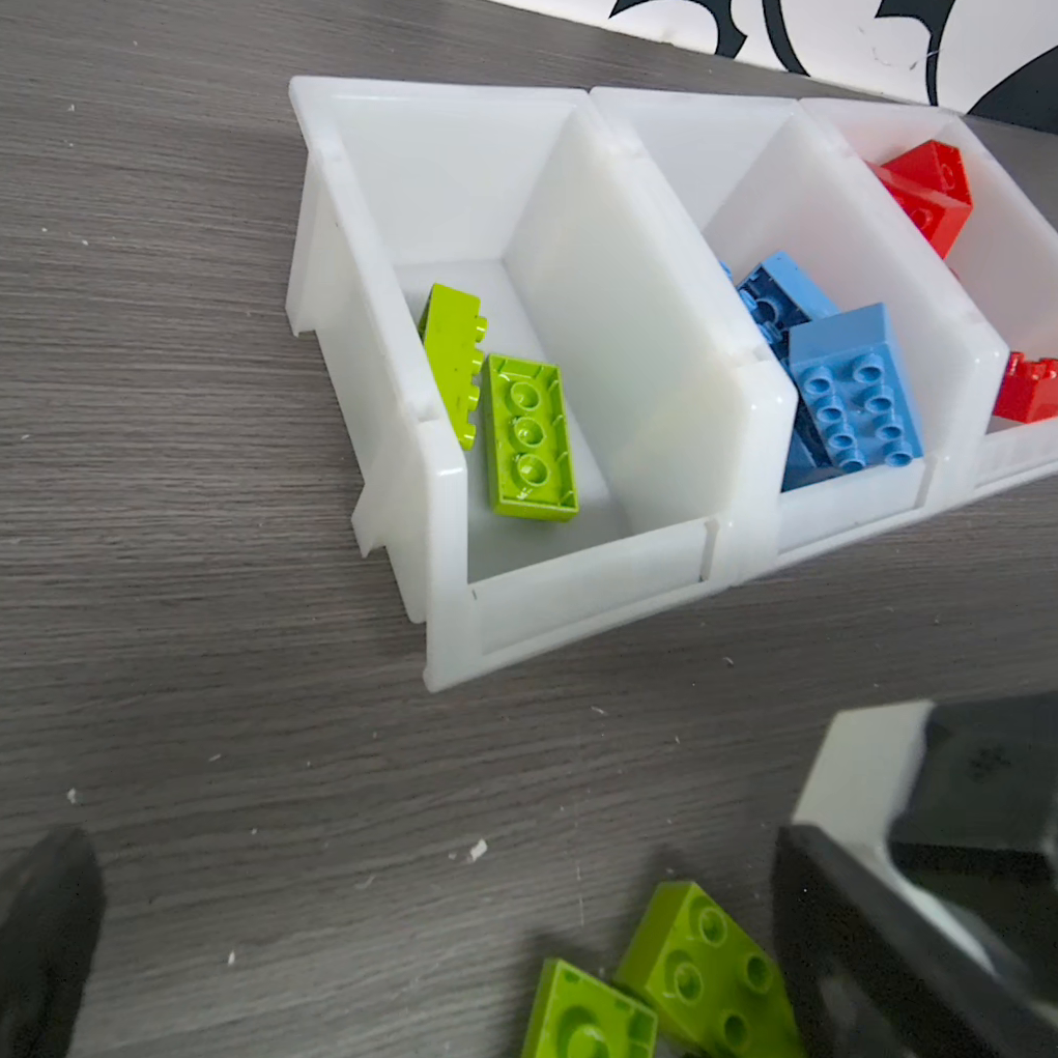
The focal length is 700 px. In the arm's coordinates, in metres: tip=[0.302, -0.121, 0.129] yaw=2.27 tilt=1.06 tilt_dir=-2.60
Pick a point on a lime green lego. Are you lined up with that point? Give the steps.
Lime green lego: pixel (592, 1031)
Going straight down, the gripper lands at: (301, 918)
Offset right in the picture ≈ 0.078 m
Offset up in the picture ≈ -0.024 m
Picture right, in the arm's axes = (cos(yaw), sin(yaw)) = (cos(2.27), sin(2.27)) = (-0.644, 0.765)
Picture up, in the arm's axes = (-sin(yaw), cos(yaw)) = (-0.765, -0.644)
Move = offset right * picture right + offset up * picture up = 0.078 * (-0.644, 0.765) + (-0.024) * (-0.765, -0.644) = (-0.032, 0.075) m
Target = tip + move = (0.302, -0.121) + (-0.032, 0.075) = (0.270, -0.046) m
Distance to move = sqrt((-0.032)^2 + 0.075^2) = 0.082 m
Lined up (within 0.02 m)? 0.082 >= 0.02, so no
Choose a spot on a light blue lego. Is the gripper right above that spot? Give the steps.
Light blue lego: pixel (840, 362)
Going straight down, the gripper lands at: (301, 918)
Offset right in the picture ≈ 0.167 m
Offset up in the picture ≈ 0.159 m
Picture right, in the arm's axes = (cos(yaw), sin(yaw)) = (cos(2.27), sin(2.27)) = (-0.644, 0.765)
Picture up, in the arm's axes = (-sin(yaw), cos(yaw)) = (-0.765, -0.644)
Move = offset right * picture right + offset up * picture up = 0.167 * (-0.644, 0.765) + 0.159 * (-0.765, -0.644) = (-0.229, 0.025) m
Target = tip + move = (0.302, -0.121) + (-0.229, 0.025) = (0.073, -0.096) m
Distance to move = sqrt((-0.229)^2 + 0.025^2) = 0.230 m
Lined up (within 0.02 m)? 0.230 >= 0.02, so no
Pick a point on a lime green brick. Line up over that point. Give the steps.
Lime green brick: pixel (453, 327)
Going straight down, the gripper lands at: (301, 918)
Offset right in the picture ≈ 0.034 m
Offset up in the picture ≈ 0.175 m
Picture right, in the arm's axes = (cos(yaw), sin(yaw)) = (cos(2.27), sin(2.27)) = (-0.644, 0.765)
Picture up, in the arm's axes = (-sin(yaw), cos(yaw)) = (-0.765, -0.644)
Move = offset right * picture right + offset up * picture up = 0.034 * (-0.644, 0.765) + 0.175 * (-0.765, -0.644) = (-0.156, -0.087) m
Target = tip + move = (0.302, -0.121) + (-0.156, -0.087) = (0.146, -0.208) m
Distance to move = sqrt((-0.156)^2 + (-0.087)^2) = 0.179 m
Already lined up (within 0.02 m)? 0.179 >= 0.02, so no
